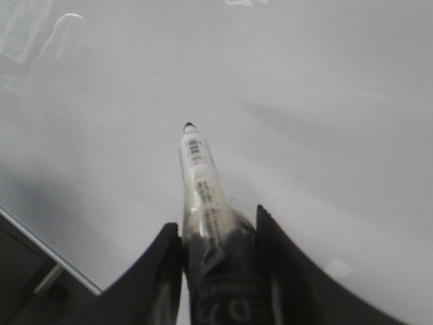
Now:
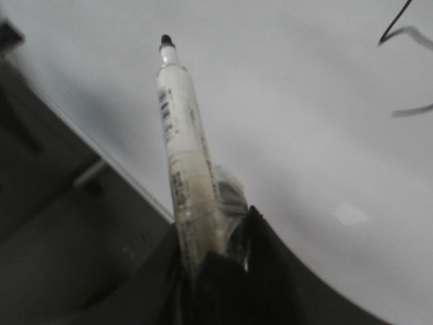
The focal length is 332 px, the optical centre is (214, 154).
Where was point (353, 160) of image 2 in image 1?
[284, 185]
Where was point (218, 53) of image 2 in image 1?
[141, 103]
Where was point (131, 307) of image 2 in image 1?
on the gripper
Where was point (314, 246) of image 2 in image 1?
hidden
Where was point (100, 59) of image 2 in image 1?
[34, 131]
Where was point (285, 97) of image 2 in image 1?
[209, 134]
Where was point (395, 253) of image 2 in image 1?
[347, 278]
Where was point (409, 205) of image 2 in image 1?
[346, 221]
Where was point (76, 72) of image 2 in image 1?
[12, 149]
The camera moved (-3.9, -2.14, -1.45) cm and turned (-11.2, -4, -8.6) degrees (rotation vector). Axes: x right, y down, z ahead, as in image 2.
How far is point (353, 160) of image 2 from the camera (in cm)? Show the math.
Same point in image 1: (284, 185)
Lens distortion: small
Corrected for the turn = (284, 185) rotated by (11.2, 4, 8.6) degrees = (308, 132)
Parallax in x = 308 - 353 = -45 px
Pixels from centre = 308 - 214 = 94 px
Depth = (focal length * move right - pixels from centre * move ahead) / parallax = (332 * (-3.9) - 94 * (-1.45)) / (-45) = (-1294.8 - (-136.3)) / (-45) = -1158.5 / (-45) = 25.7 cm
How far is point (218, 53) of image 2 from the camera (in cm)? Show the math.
Same point in image 1: (141, 103)
Lens distortion: small
Corrected for the turn = (141, 103) rotated by (11.2, 4, 8.6) degrees = (175, 26)
Parallax in x = 175 - 218 = -43 px
Pixels from centre = 175 - 214 = -39 px
Depth = (focal length * move right - pixels from centre * move ahead) / parallax = (332 * (-3.9) - (-39) * (-1.45)) / (-43) = (-1294.8 - 56.55) / (-43) = -1351.35 / (-43) = 31.4 cm
